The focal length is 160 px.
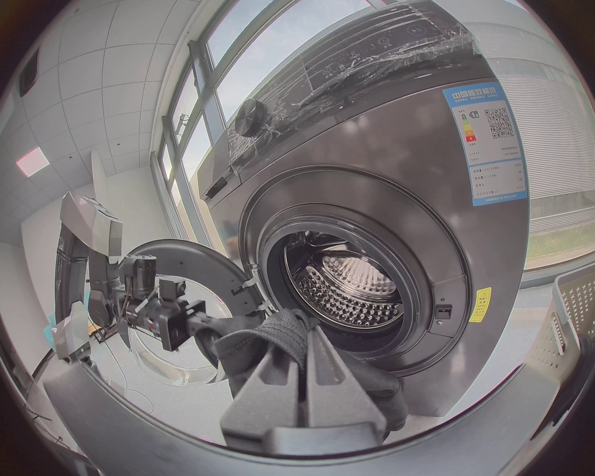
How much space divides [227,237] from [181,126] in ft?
7.660

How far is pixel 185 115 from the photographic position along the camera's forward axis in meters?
1.460

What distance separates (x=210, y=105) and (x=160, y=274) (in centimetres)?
167.1

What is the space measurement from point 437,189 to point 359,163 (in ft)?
0.269

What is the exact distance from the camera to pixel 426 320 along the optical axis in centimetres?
17.3

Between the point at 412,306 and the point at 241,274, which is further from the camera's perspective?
the point at 241,274

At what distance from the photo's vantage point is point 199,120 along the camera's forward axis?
1.448 metres

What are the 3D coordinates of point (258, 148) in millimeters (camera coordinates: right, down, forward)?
(-59, -134, 220)

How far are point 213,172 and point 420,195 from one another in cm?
38.0

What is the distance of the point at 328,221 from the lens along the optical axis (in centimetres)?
21.3

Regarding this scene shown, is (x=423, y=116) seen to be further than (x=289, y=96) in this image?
No

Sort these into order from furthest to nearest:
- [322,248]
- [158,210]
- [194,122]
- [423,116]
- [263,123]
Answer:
1. [158,210]
2. [194,122]
3. [322,248]
4. [263,123]
5. [423,116]

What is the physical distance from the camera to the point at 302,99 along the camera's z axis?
150 mm

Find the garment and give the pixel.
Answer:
[279,334]

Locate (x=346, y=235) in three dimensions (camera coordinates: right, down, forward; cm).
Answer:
(6.3, -0.3, 20.2)

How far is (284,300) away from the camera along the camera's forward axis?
39.8cm

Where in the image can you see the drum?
(347, 288)

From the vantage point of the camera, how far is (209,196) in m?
0.376

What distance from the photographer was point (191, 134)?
1.629 metres
